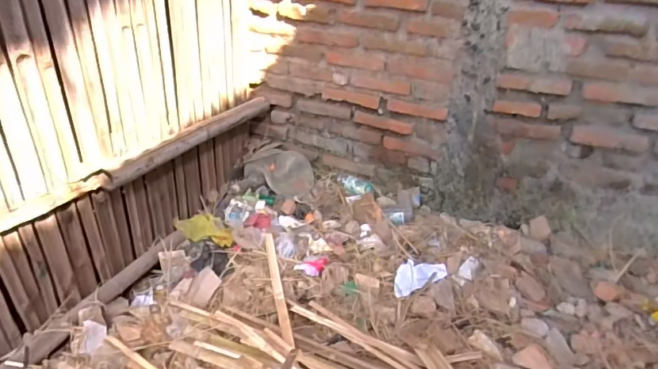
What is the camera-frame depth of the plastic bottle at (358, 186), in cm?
161.0
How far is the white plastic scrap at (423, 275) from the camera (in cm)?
125.8
